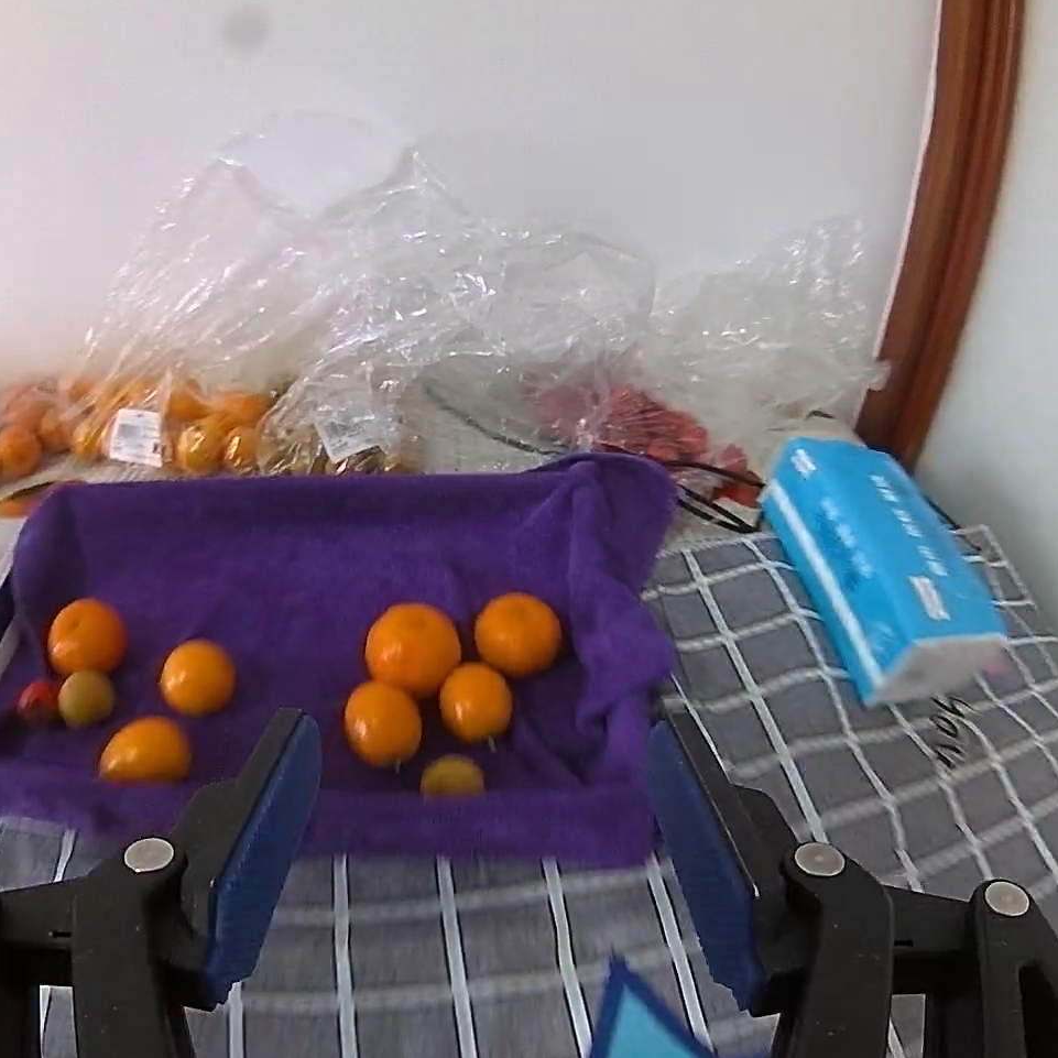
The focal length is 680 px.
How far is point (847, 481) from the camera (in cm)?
34.1
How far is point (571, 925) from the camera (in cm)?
23.1
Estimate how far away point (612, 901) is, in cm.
23.9
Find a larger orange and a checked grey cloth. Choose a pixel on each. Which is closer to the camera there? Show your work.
Larger orange: at (413, 644), depth ≈ 29.2 cm
Checked grey cloth: at (418, 1002), depth ≈ 20.7 cm
Compare the depths: 20.7 < 29.2
Answer: checked grey cloth
